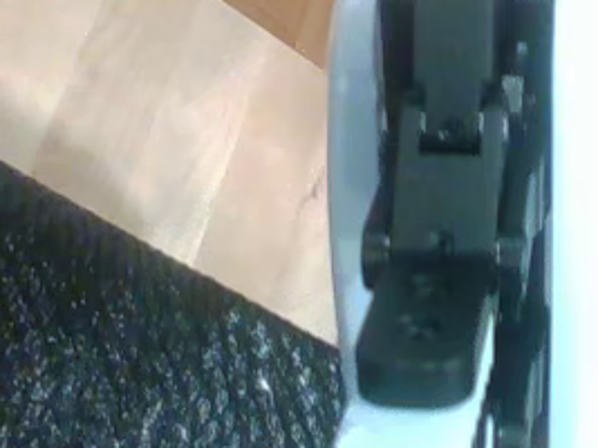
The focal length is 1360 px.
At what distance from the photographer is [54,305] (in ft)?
1.70

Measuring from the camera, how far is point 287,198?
71.9 centimetres

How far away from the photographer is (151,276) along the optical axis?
544 mm

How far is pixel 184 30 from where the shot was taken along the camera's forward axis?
71.4 cm

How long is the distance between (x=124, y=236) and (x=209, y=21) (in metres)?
0.21

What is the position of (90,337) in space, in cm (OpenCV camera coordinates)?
(-7.8, 4.3, 52.2)

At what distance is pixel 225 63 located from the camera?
0.72m

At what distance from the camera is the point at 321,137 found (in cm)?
74.6

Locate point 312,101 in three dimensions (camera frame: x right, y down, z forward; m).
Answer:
(0.008, -0.066, 0.749)

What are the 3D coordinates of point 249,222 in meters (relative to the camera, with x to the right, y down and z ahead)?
(-0.025, 0.000, 0.700)

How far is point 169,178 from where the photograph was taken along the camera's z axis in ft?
2.23

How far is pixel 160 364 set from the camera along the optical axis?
21.10 inches

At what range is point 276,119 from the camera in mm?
730
